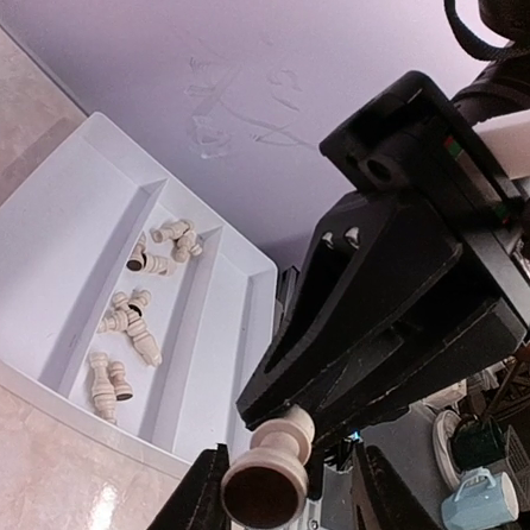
Q1. For the next grasp on the white rectangular plastic tray at pixel (18,304), shift left or shift right? Reply in plain English.
A1. Looks like left.

Q2. How much distance separates the camera from the white rectangular plastic tray at pixel (18,304) in cm? No need to be exact. Reply in plain English.
A2. The depth is 25 cm.

Q3. Figure out the distance from the fingertips to the small cream wooden pawn at pixel (124,392). Give it in cm. No need to be exact. Reply in plain English.
A3. It's 21 cm.

